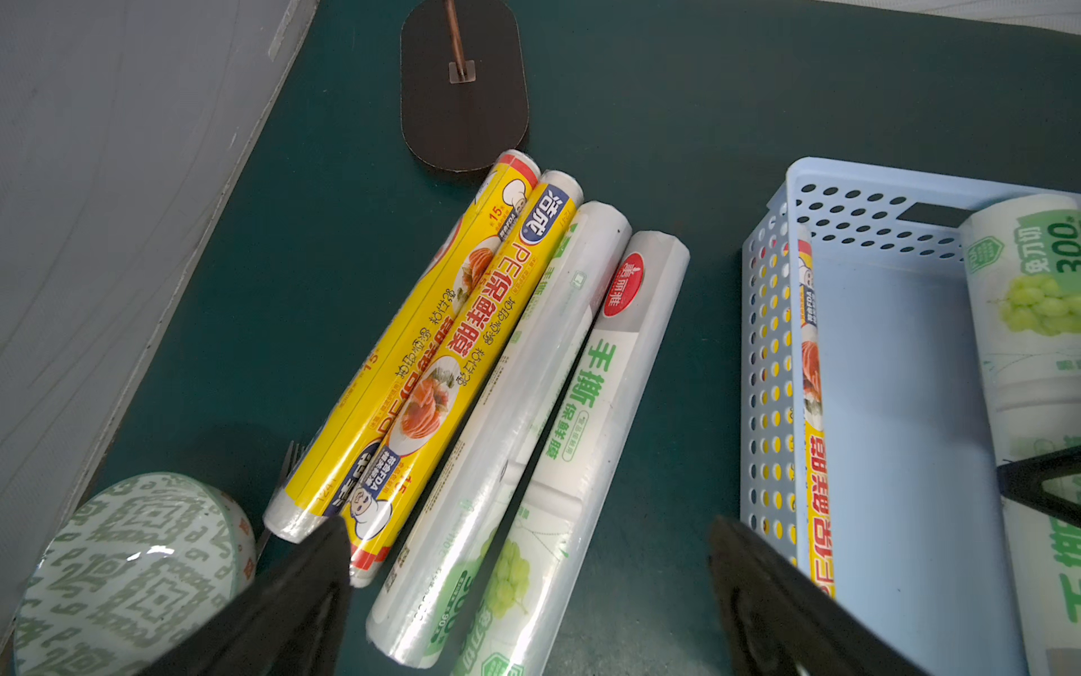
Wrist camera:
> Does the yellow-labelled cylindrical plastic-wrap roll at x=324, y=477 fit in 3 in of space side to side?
yes
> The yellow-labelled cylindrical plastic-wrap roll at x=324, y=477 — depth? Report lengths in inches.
approximately 9.6 in
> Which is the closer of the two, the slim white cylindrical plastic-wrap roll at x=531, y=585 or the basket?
the slim white cylindrical plastic-wrap roll
